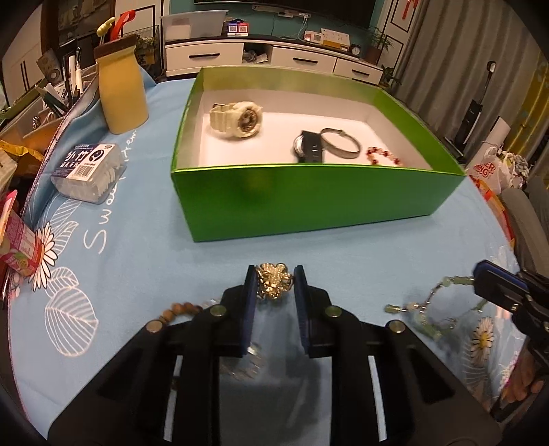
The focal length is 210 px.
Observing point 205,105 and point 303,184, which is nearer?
point 303,184

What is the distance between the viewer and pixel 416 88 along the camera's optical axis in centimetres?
173.1

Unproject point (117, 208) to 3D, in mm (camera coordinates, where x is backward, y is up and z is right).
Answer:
(-157, 8, -146)

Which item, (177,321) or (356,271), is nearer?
(177,321)

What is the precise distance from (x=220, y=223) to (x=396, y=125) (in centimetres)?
28.2

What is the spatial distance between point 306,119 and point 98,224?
293 millimetres

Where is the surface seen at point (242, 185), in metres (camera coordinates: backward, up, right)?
(-0.112, 0.017, -0.017)

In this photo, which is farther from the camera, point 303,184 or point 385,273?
point 385,273

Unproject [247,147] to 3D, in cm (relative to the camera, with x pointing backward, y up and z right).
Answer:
(-22.6, 7.9, -3.0)

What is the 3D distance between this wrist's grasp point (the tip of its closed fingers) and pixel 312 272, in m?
0.037

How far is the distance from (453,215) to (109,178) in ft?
1.430

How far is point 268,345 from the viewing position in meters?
0.118

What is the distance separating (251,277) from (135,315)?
0.303 ft

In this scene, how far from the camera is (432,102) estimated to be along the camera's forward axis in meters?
1.598

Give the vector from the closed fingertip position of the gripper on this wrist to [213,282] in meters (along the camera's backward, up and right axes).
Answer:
(-0.007, -0.010, -0.042)

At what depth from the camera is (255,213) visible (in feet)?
0.446

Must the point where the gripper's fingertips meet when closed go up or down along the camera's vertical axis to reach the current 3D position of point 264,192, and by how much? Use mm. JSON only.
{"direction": "up", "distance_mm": 49}

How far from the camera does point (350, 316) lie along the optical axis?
2.94 inches

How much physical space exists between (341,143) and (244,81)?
153 millimetres

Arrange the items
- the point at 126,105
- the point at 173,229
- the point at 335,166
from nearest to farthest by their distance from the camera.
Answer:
the point at 335,166 → the point at 173,229 → the point at 126,105

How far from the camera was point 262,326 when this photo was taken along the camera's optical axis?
0.412ft

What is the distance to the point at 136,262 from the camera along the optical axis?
0.439ft

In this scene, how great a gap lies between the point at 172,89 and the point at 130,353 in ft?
1.335

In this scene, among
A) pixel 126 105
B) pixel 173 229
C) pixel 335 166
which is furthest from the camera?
pixel 126 105

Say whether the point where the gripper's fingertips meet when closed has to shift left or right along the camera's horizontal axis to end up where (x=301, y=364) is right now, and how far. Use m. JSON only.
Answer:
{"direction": "right", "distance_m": 0.018}

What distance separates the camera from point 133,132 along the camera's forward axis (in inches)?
8.77

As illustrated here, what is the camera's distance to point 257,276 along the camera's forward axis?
11.7 cm
